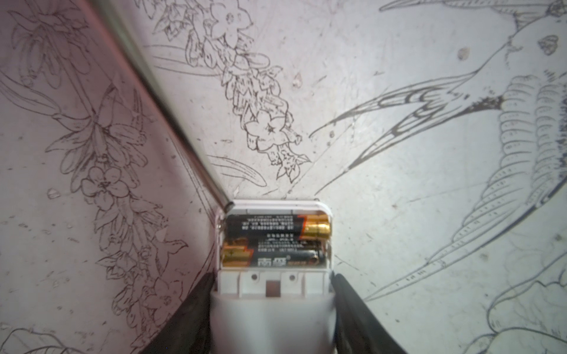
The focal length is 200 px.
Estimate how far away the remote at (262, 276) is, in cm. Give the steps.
Actual size ≈ 4.7 cm
Edge pixels: (216, 276), (331, 276)
Apparent size = 331 - 216 = 115 px
Distance from the camera = focal length × actual size / apparent size = 200 × 4.7 / 115 = 8.2 cm
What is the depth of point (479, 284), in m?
0.10
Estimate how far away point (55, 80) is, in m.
0.10
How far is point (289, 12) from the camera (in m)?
0.09
